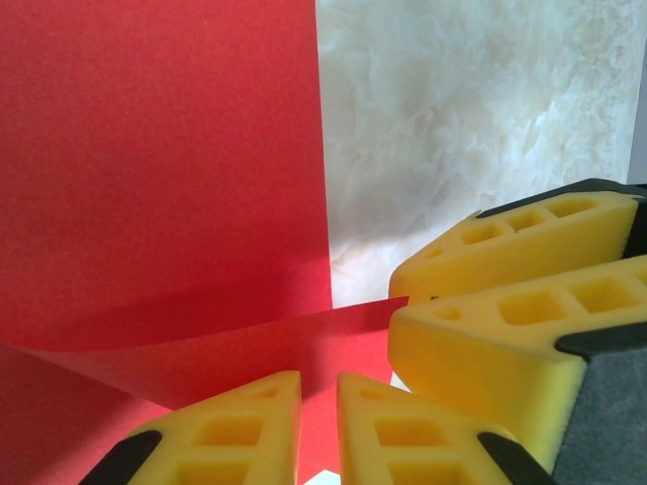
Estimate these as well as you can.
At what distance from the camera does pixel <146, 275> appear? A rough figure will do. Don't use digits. nine centimetres
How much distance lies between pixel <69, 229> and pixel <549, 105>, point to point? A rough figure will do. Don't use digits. twenty-eight centimetres
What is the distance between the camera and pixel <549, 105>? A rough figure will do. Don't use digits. twenty-five centimetres
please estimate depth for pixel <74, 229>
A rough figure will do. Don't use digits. eight centimetres
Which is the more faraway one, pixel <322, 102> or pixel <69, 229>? pixel <322, 102>
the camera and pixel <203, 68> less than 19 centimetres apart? yes
